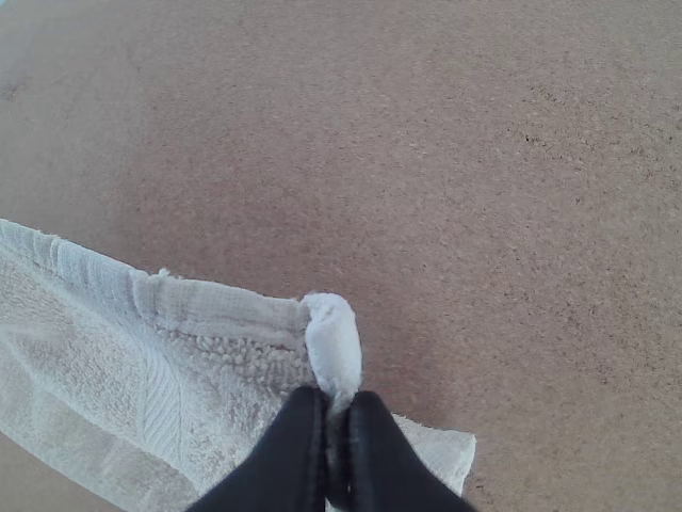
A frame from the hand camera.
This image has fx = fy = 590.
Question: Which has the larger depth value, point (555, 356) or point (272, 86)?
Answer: point (272, 86)

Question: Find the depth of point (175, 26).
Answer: ~32.3 centimeters

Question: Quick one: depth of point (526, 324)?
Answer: ~23.2 centimeters

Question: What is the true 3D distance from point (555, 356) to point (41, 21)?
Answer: ~45.0 centimeters

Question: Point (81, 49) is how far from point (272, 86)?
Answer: ~17.7 centimeters

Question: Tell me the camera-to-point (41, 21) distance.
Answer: ~38.3 centimeters

